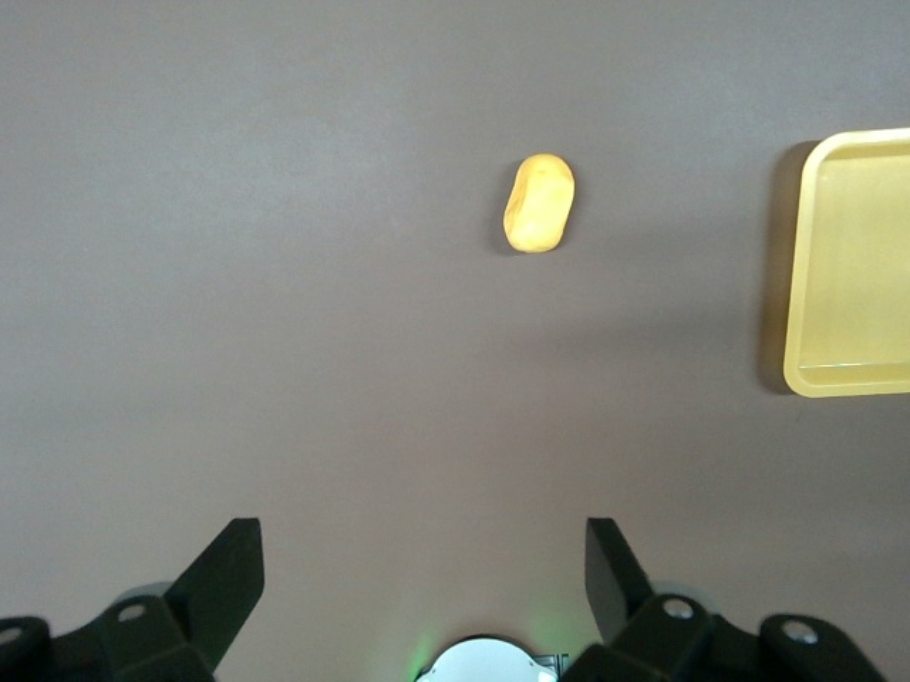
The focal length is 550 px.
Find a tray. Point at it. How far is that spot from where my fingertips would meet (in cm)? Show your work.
Where the fingertips would meet: pixel (424, 555), depth: about 16.4 cm
Tray: pixel (848, 323), depth: about 56.9 cm
Forward = object depth - fingertip depth = 56.9 - 16.4 = 40.5 cm
Right of the fingertips: about 41.5 cm
Down from the fingertips: about -8.7 cm
Straight-line distance = sqrt(forward^2 + right^2 + down^2) = sqrt(40.5^2 + 41.5^2 + (-8.7)^2) = 58.6 cm
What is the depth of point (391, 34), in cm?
52.5
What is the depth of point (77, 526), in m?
0.680
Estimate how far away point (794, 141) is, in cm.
52.9
